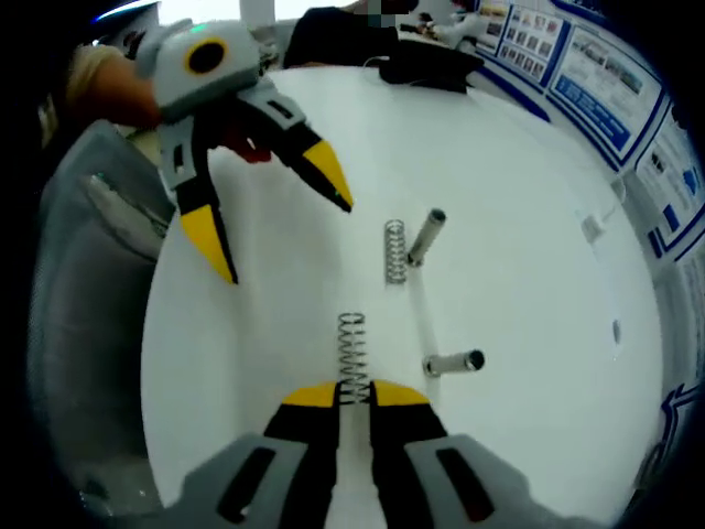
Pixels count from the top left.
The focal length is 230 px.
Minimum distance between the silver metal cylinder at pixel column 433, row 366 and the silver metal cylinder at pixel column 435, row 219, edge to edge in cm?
7.1
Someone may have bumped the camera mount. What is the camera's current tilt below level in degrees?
63
